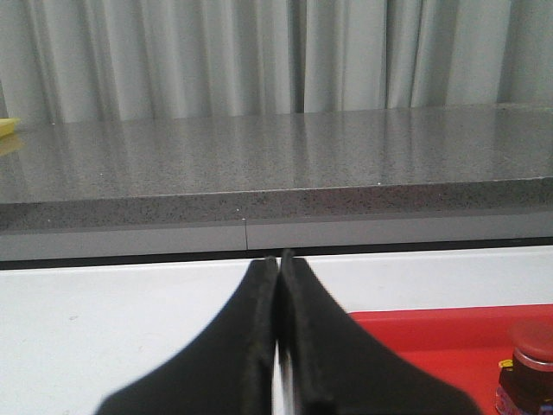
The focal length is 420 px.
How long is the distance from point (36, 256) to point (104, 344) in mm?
232

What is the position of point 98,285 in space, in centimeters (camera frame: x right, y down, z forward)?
(-22.1, 12.1, 52.9)

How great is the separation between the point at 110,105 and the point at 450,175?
3.065 ft

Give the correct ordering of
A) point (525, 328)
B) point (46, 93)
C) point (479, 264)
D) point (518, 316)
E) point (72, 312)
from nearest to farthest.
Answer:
point (525, 328)
point (518, 316)
point (72, 312)
point (479, 264)
point (46, 93)

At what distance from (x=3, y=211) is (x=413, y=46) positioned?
0.947 m

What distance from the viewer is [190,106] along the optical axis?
1129 millimetres

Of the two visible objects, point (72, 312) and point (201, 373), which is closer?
point (201, 373)

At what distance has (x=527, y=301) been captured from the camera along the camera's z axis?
45.5cm

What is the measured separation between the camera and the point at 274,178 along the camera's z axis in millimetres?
588

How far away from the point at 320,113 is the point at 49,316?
0.804 m

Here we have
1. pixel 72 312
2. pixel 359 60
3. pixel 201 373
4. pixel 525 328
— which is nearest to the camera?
pixel 201 373

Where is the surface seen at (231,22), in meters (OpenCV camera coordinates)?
(-0.111, -0.399, 1.023)

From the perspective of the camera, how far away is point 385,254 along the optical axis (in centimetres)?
56.6

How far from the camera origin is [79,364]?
0.398m

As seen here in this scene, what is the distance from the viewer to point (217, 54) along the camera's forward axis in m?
1.077

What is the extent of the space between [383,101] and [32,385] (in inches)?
38.43

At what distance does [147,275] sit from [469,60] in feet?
3.217

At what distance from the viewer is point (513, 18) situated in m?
1.072

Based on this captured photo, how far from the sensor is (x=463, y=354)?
0.383 m

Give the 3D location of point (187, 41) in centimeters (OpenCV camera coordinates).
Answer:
(-22.7, -37.1, 108.0)

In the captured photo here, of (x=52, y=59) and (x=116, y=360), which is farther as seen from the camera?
(x=52, y=59)

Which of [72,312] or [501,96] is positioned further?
[501,96]

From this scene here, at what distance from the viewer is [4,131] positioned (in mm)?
1015
